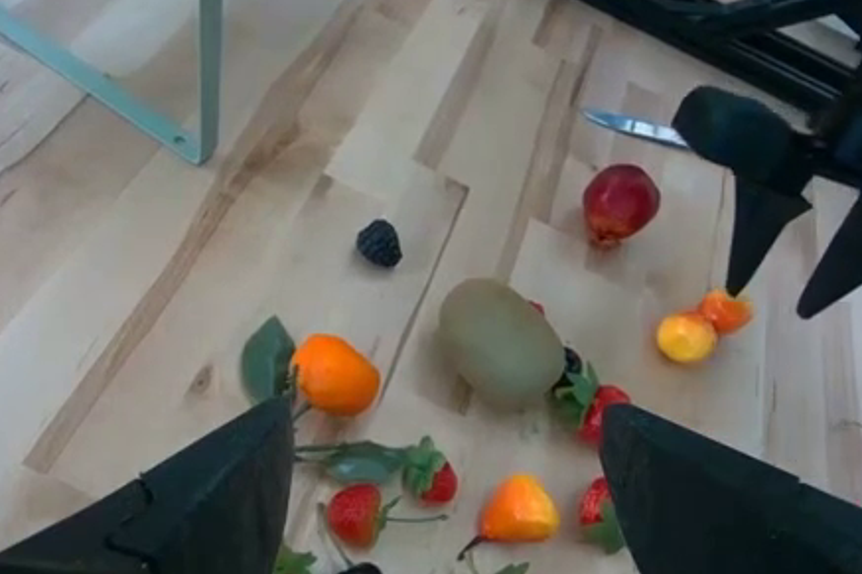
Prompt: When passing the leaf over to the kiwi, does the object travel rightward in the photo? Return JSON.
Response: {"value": "yes"}

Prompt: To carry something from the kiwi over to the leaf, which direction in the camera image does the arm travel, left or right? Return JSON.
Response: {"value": "left"}

